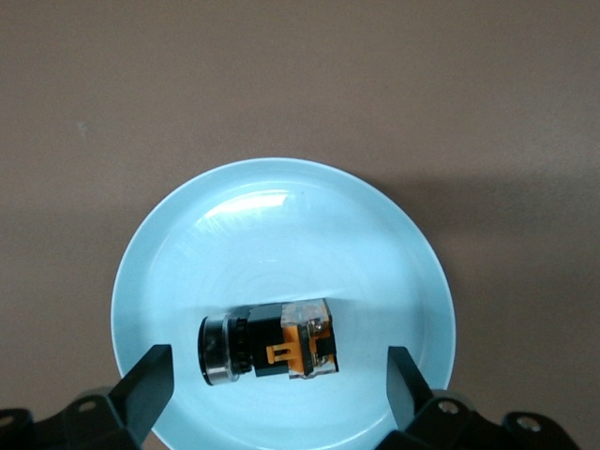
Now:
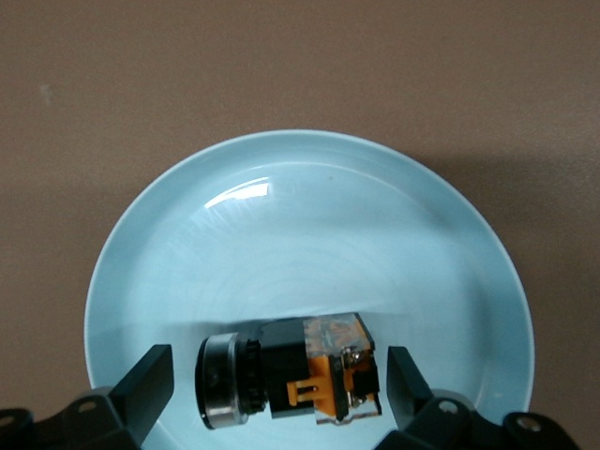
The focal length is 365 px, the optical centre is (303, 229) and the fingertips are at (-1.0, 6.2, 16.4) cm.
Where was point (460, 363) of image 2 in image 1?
[406, 337]
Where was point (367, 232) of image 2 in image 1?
[332, 235]
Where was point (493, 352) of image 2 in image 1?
[429, 329]
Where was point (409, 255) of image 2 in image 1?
[364, 253]
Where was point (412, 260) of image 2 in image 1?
[366, 257]
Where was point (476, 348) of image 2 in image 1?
[417, 325]
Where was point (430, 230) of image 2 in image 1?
[380, 234]
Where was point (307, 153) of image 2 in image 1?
[284, 174]
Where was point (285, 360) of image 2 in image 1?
[265, 330]
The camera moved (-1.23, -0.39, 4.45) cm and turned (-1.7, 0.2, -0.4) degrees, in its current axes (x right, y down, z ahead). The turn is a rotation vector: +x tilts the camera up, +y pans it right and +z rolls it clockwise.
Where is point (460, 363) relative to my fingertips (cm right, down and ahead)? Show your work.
Same point in image 1: (406, 337)
Lens distortion: small
Corrected for the turn = (406, 337) rotated by (1.7, -0.2, 0.4) degrees = (403, 326)
Parallax in x = 403 - 460 = -57 px
Pixels from centre = 403 - 303 = 100 px
Depth = (focal length × move right - pixels from centre × move ahead) / parallax = (365 × (-1.23) - 100 × 4.45) / (-57) = (-448.95 - 445) / (-57) = -893.95 / (-57) = 15.7 cm
Right of the camera ≈ 6.9 cm
Down from the camera ≈ 5.8 cm
From the fingertips = (right, down, depth) - fingertips = (6.9, 5.8, 15.7) - (-1.0, 6.2, 16.4) = (7.9, -0.4, -0.7) cm
Would closing now pinch that exact spot? no
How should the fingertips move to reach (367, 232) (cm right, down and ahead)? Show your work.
Same point in image 1: (332, 235)
Lens distortion: small
Corrected for the turn = (332, 235) rotated by (1.7, -0.2, 0.4) degrees = (331, 224)
Parallax in x = 331 - 367 = -36 px
Pixels from centre = 331 - 303 = 28 px
Depth = (focal length × move right - pixels from centre × move ahead) / parallax = (365 × (-1.23) - 28 × 4.45) / (-36) = (-448.95 - 124.6) / (-36) = -573.55 / (-36) = 15.9 cm
Right of the camera = (x - centre x) × depth / focal length = (367 - 303) × 15.9 / 365 = 2.8 cm
Down from the camera = (y - centre y) × depth / focal length = (232 - 229) × 15.9 / 365 = 0.1 cm
From the fingertips = (right, down, depth) - fingertips = (2.8, 0.1, 15.9) - (-1.0, 6.2, 16.4) = (3.8, -6.1, -0.5) cm
Would closing now pinch that exact spot? no
